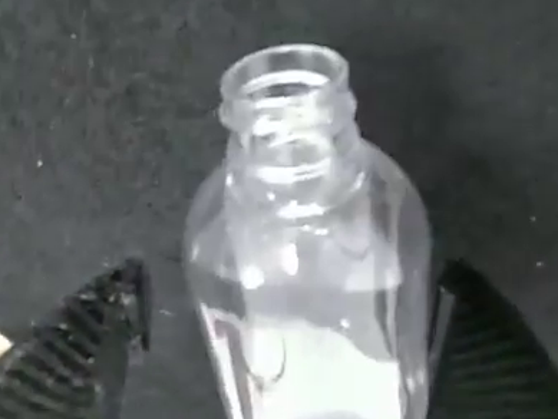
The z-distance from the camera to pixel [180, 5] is 110 millimetres.
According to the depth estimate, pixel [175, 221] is 140 millimetres from the camera.
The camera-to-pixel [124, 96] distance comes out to 123 millimetres.
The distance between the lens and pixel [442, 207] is 126 millimetres.
